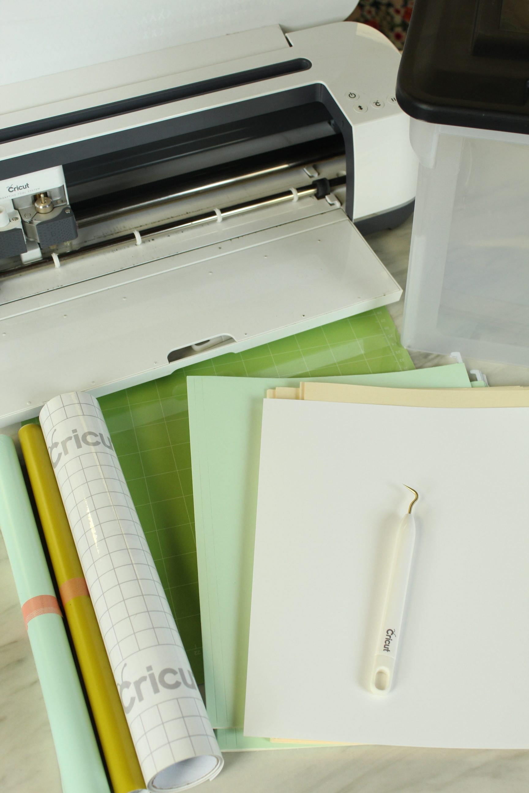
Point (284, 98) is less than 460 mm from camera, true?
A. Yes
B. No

B

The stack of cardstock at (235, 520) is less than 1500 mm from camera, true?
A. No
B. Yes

B

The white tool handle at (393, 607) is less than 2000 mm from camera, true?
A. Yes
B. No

A

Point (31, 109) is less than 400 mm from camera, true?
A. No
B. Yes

A

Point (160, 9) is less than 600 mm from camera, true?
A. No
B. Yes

A

